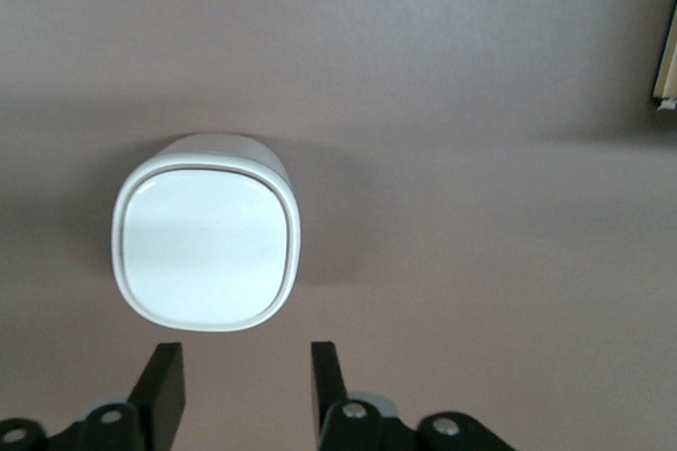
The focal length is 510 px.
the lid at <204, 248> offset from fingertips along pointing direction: 20.5 centimetres
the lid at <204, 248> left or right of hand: Left
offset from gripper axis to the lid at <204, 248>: Left by 4.7 centimetres, down by 2.2 centimetres
